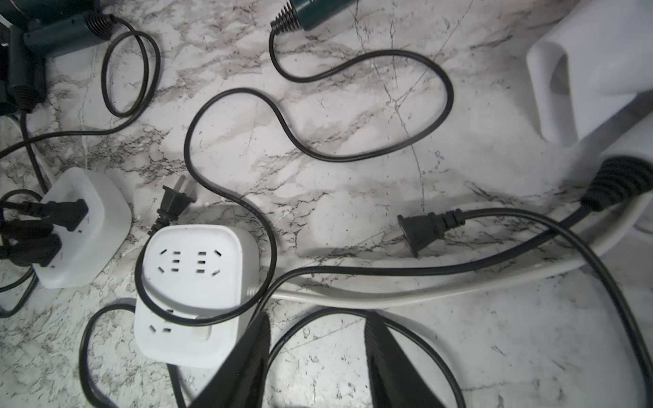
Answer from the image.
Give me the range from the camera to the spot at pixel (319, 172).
~204mm

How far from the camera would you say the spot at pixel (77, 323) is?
~241mm

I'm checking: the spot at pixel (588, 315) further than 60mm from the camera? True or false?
true

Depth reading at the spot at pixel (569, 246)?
~146mm

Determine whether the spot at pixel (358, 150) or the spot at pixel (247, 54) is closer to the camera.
the spot at pixel (358, 150)

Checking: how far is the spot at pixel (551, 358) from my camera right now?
~137mm

